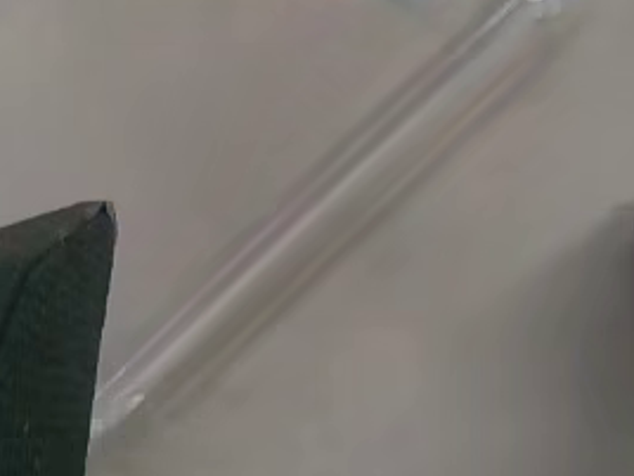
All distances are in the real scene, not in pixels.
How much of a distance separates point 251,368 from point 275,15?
0.043 m

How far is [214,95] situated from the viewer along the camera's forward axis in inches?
4.49

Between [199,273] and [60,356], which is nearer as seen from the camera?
[60,356]

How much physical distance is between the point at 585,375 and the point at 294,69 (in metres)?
0.048

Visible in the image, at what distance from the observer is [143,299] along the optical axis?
0.373 feet

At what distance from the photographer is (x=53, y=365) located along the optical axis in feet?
0.261

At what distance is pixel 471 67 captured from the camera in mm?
108

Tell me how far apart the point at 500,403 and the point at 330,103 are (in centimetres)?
4.0

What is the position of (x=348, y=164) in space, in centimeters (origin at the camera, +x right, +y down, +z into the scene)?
(0.4, -0.9, 11.0)

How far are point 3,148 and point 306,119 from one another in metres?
0.040

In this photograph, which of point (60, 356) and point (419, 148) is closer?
point (60, 356)

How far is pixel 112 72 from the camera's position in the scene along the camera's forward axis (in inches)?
4.58

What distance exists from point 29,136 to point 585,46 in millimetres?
69

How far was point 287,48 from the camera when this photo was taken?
11.3 cm

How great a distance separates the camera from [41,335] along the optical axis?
0.077 metres

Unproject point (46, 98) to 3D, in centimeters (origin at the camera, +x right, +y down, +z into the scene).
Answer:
(-3.5, -1.8, 11.8)

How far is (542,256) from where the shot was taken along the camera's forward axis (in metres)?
0.106

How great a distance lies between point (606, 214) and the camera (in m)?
0.105

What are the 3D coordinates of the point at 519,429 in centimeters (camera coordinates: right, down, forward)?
(2.2, 2.1, 10.5)

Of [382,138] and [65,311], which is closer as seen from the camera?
[65,311]
